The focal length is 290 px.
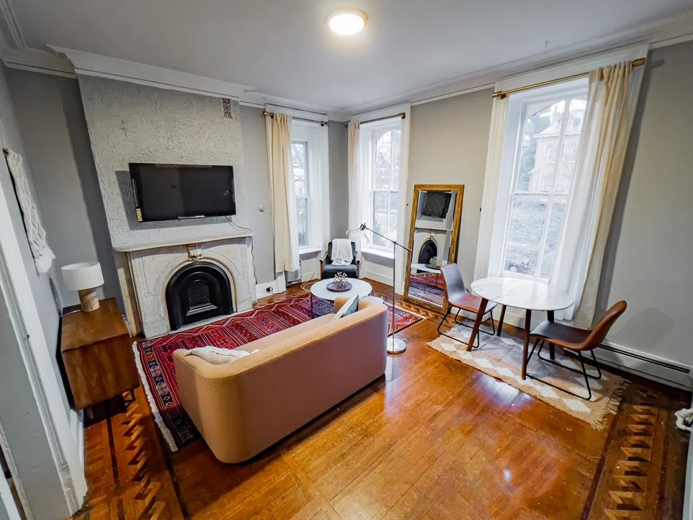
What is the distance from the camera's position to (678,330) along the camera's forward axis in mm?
2364

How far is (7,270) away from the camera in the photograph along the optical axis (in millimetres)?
1194

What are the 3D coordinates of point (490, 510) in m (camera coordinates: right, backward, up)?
(0.74, -1.52, -1.30)

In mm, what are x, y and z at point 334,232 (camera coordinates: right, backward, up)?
(-208, -5149, 483)

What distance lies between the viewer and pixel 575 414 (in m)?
2.15

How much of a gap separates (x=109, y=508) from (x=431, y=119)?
4.37m

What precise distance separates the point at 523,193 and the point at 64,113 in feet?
15.2

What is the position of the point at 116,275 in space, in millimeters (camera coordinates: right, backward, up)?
(-2491, -3179, -169)

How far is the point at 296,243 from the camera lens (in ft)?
14.7

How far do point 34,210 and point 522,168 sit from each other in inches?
172

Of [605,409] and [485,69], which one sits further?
[485,69]

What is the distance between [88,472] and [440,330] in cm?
309

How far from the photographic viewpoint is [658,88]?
7.41ft

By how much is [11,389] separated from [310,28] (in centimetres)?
270

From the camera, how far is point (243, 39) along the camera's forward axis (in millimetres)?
2323

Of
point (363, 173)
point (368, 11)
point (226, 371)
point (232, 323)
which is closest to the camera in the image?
point (226, 371)

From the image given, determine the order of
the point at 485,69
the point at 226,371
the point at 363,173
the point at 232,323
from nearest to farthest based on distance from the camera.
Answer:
the point at 226,371
the point at 485,69
the point at 232,323
the point at 363,173

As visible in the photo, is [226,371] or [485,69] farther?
[485,69]

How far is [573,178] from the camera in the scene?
2.67 meters

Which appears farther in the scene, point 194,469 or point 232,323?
point 232,323

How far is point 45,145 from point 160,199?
3.25 feet

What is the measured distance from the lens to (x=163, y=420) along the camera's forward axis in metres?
2.10

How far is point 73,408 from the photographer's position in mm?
1977
